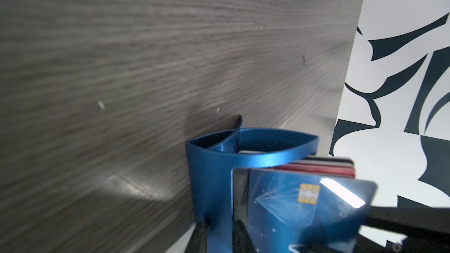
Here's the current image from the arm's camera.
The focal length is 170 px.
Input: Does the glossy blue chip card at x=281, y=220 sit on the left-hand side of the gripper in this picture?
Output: No.
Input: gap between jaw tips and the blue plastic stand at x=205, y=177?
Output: The blue plastic stand at x=205, y=177 is 0.037 m away.
